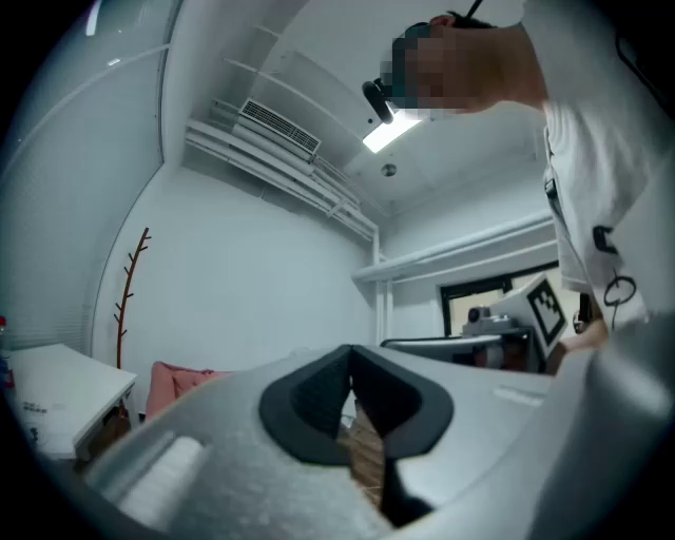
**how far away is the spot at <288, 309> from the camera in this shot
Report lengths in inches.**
68.2

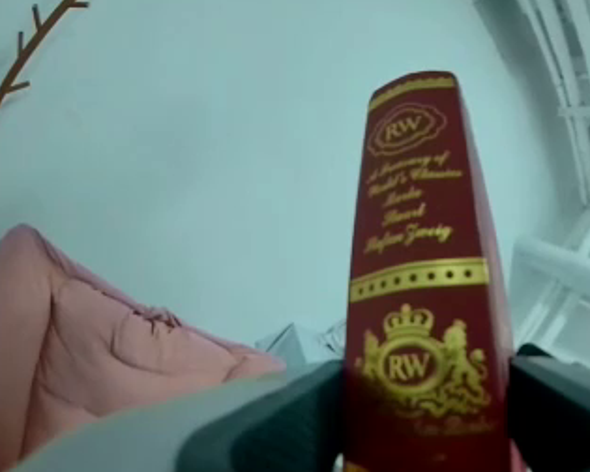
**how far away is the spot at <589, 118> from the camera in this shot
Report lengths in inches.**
39.4

